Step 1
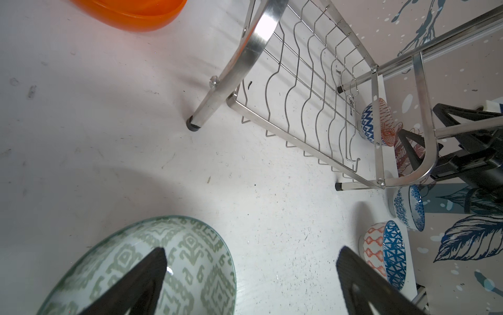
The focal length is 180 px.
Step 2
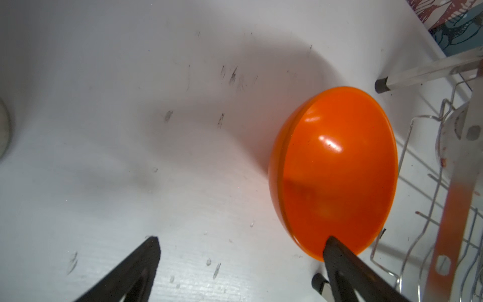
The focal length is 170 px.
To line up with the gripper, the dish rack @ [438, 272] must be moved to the left in this image.
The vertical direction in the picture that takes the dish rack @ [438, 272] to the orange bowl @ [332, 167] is up.
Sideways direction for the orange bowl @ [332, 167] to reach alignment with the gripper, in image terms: left.
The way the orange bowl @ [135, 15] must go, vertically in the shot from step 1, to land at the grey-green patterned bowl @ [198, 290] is down.
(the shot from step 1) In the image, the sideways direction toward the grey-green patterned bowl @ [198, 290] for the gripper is left.
